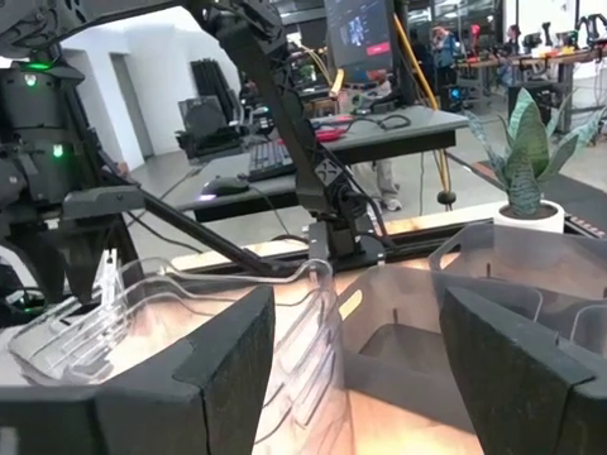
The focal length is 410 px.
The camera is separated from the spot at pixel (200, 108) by 354.4 cm.
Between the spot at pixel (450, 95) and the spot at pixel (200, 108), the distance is 303.6 cm.
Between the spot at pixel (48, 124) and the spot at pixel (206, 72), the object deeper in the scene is the spot at pixel (206, 72).
